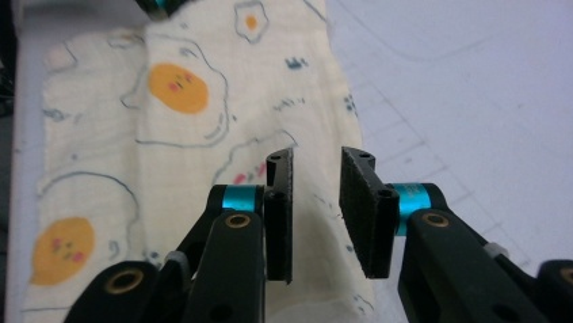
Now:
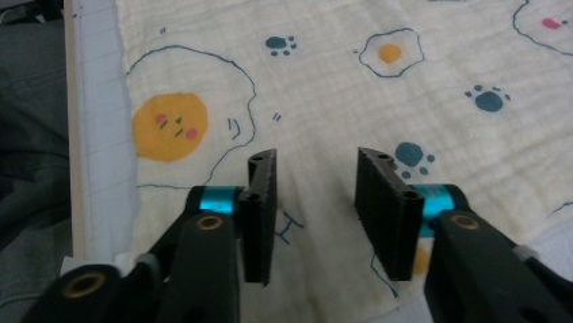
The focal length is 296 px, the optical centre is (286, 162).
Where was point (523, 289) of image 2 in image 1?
on the gripper
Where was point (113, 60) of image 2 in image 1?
[36, 190]
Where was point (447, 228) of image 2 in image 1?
on the gripper
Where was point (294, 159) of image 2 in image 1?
hidden
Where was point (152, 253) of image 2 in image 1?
on the gripper
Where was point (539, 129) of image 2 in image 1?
hidden
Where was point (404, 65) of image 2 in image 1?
hidden
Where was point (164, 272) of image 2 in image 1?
on the gripper
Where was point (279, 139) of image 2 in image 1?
hidden
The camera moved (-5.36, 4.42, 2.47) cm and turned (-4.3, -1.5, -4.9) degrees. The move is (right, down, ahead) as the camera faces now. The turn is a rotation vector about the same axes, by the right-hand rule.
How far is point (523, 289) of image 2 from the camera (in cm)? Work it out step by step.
Same point in image 1: it moves with the camera, so can't triangulate
Depth ≈ 4.8 cm
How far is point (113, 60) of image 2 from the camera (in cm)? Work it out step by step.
Same point in image 1: (36, 190)
Lens distortion: small
With the camera's turn undone = (36, 190) rotated by (4.3, 1.5, 4.9) degrees = (49, 147)
Parallax in y = 147 - 60 = 87 px
Pixels from centre = 147 - 162 = -15 px
Depth = (focal length * move down - pixels from centre * move ahead) / parallax = (296 * 4.42 - (-15) * 2.47) / 87 = (1308.32 - (-37.05)) / 87 = 1345.37 / 87 = 15.5 cm
